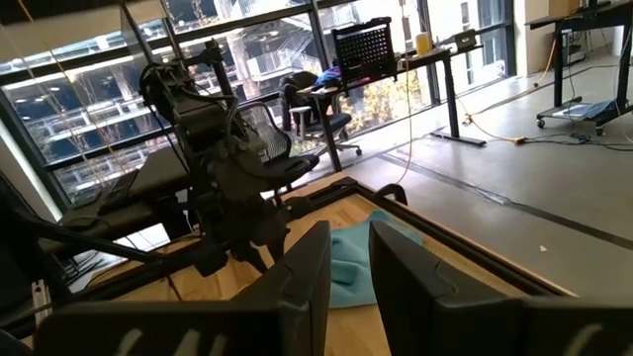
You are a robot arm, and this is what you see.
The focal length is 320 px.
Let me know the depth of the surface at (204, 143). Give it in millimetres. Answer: about 431 millimetres
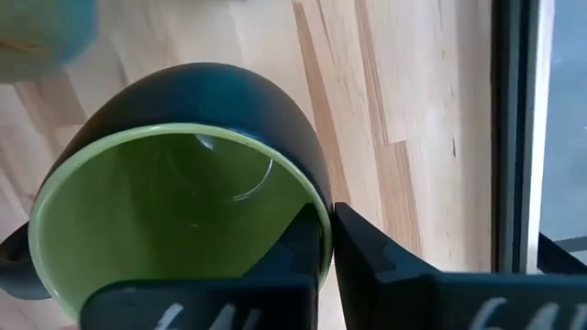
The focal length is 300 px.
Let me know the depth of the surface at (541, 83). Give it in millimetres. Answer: about 225 millimetres
